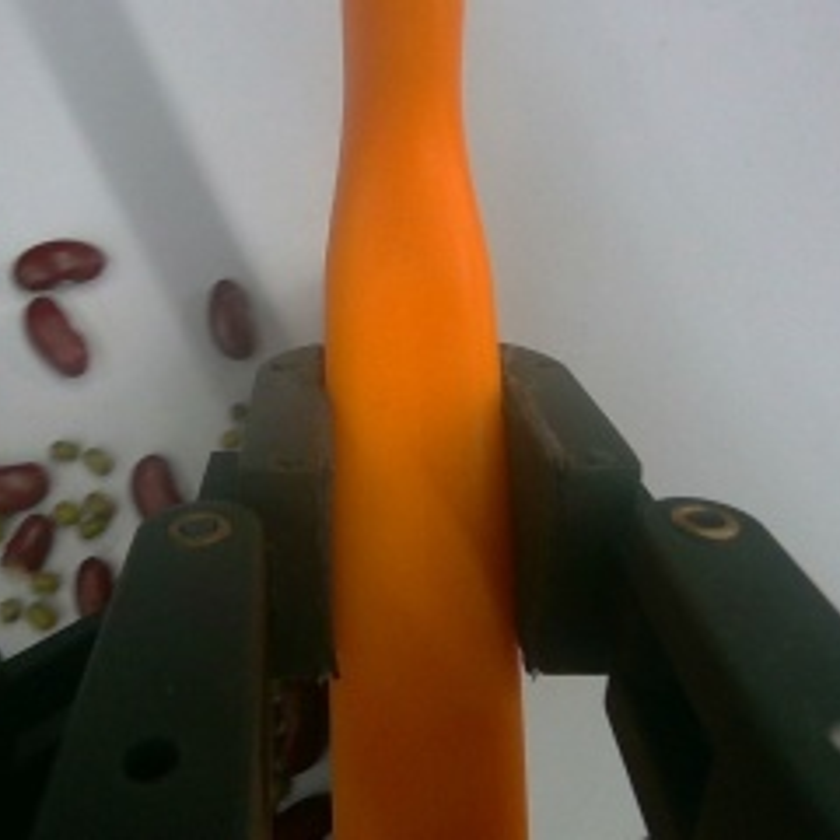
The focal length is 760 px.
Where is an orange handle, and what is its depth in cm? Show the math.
Location: (425, 691)
Endpoints: (334, 421), (499, 418)
Apparent size = sqrt((499 - 334)^2 + (421 - 418)^2) = 165 px
True size: about 1.8 cm
Depth = focal length * true size / apparent size = 760 * 1.8 / 165 = 8.3 cm
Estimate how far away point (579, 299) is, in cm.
17.5
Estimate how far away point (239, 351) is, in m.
0.149
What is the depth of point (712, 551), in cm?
6.9
